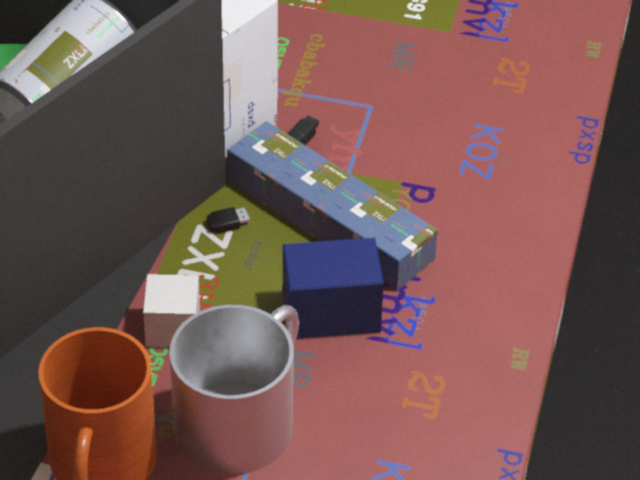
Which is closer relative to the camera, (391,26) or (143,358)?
(143,358)

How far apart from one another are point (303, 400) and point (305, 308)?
0.073m

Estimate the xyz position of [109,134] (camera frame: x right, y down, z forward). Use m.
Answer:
(-0.162, -0.081, 1.618)

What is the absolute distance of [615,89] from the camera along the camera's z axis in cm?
284.4

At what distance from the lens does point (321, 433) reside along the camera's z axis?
1609 millimetres

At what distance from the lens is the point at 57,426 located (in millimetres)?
1516

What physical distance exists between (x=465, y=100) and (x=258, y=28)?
9.35 inches

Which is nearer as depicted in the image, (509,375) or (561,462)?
(509,375)

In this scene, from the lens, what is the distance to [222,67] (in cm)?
169.7

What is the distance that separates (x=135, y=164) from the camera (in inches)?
65.65

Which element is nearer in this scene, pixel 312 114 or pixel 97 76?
pixel 97 76

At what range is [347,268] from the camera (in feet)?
5.406

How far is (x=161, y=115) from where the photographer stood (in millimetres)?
1662

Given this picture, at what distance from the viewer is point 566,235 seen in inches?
69.29

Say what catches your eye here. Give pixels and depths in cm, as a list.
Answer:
- box (330, 201): 173.1 cm
- mug (233, 367): 162.7 cm

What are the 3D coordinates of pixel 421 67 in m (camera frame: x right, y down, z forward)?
(0.092, -0.156, 1.904)

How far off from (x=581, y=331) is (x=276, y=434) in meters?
1.031

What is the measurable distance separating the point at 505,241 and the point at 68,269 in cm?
36.5
